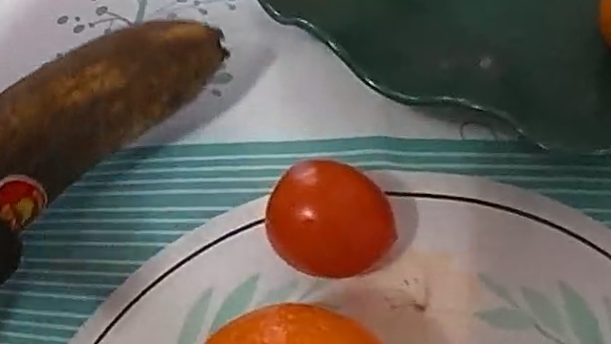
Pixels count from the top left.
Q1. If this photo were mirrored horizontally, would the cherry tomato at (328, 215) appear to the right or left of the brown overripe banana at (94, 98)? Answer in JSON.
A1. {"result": "left"}

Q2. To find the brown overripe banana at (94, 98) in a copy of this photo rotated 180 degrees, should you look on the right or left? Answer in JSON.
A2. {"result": "right"}

